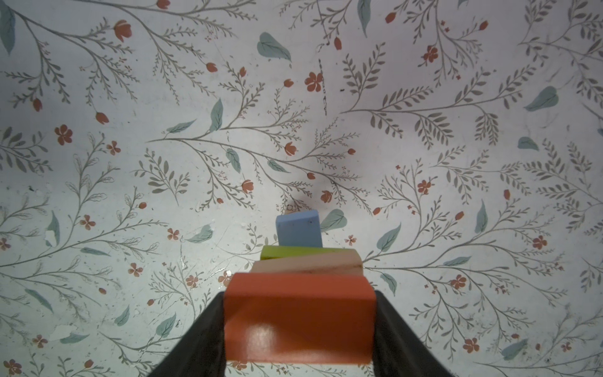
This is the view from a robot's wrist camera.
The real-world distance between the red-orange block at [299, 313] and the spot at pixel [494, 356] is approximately 301 millimetres.
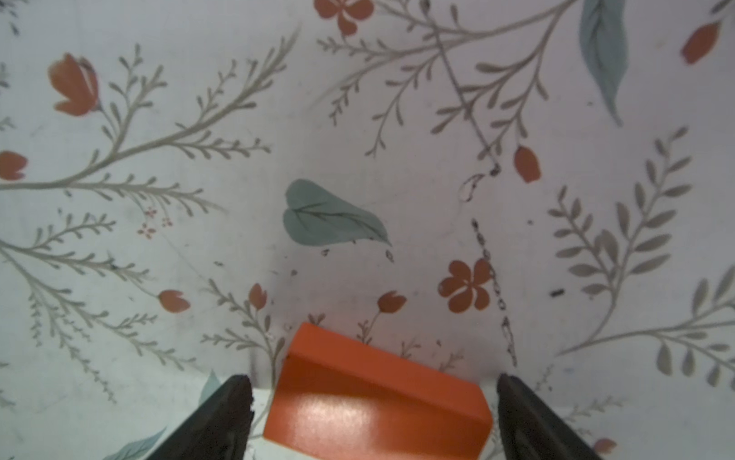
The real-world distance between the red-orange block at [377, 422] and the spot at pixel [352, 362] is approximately 16 millimetres.
